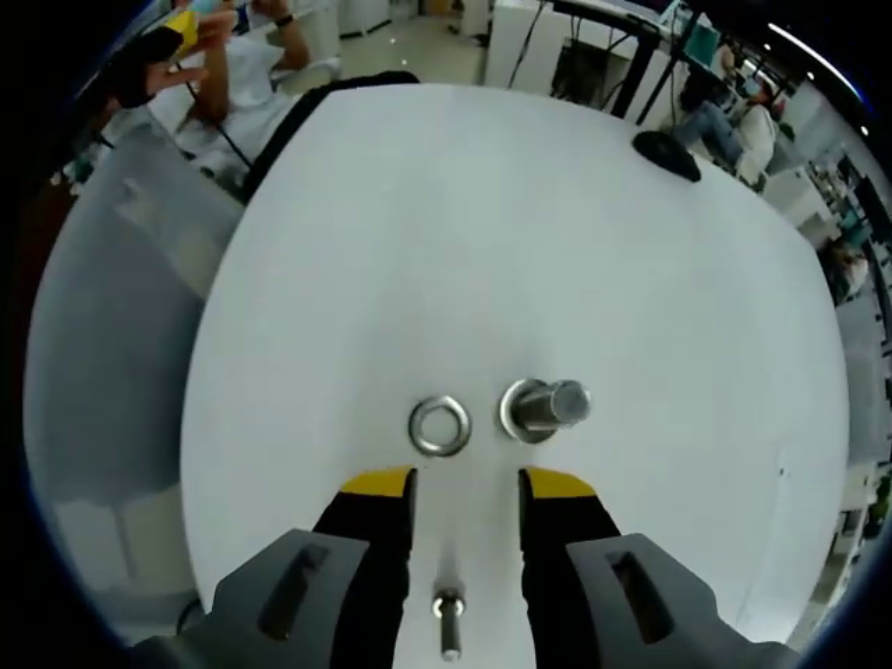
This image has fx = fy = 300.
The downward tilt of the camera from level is 71 degrees.
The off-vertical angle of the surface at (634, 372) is 90 degrees.
